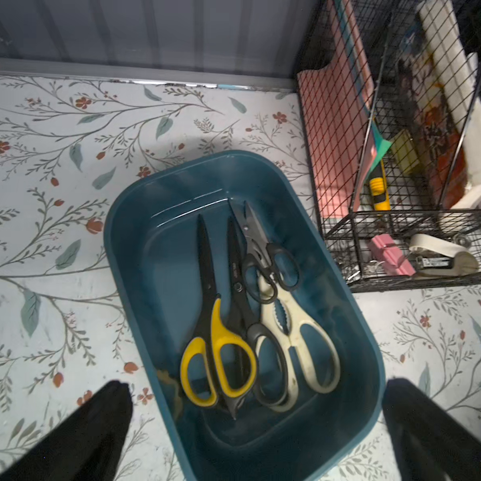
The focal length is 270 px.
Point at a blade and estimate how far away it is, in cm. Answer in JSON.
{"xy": [205, 251], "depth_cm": 27.7}
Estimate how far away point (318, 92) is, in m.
0.362
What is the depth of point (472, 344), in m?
0.304
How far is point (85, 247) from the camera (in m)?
0.267
